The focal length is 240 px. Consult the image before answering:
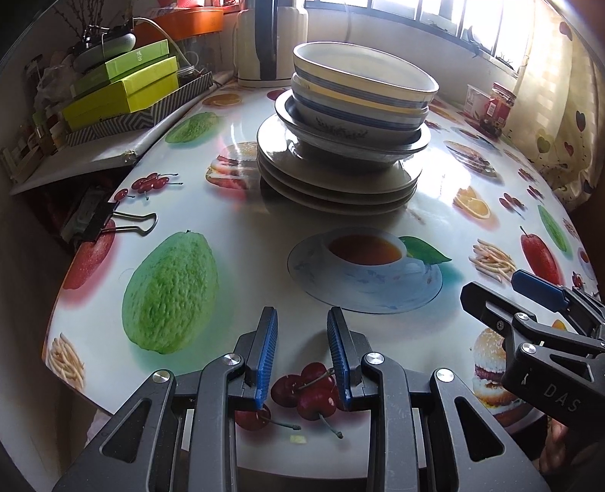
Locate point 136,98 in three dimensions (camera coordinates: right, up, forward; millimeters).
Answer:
(-279, 253, 263)

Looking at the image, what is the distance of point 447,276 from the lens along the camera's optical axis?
5.87 inches

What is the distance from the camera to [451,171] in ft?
0.767

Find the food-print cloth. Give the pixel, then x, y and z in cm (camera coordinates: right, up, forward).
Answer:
(233, 266), at (-4.5, -1.3, 14.8)

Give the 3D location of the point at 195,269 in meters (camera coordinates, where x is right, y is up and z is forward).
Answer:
(-0.072, -0.015, 0.145)

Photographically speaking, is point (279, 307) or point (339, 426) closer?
point (339, 426)

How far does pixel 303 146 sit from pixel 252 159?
0.073m

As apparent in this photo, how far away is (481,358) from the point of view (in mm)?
110

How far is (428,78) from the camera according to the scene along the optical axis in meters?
0.134

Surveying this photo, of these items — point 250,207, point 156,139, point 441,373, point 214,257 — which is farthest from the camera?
point 156,139

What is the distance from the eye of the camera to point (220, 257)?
0.152 metres

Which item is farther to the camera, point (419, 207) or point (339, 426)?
point (419, 207)

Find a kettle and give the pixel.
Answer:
[267, 40]

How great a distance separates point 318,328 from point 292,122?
0.439 feet

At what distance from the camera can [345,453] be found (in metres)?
0.084

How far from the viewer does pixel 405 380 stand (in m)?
0.061

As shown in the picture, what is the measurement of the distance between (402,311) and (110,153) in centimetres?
41.6

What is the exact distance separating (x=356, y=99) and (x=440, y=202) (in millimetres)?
135

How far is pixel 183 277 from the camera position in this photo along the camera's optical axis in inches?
5.55

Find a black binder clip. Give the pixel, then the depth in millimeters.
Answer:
(107, 224), 167 millimeters
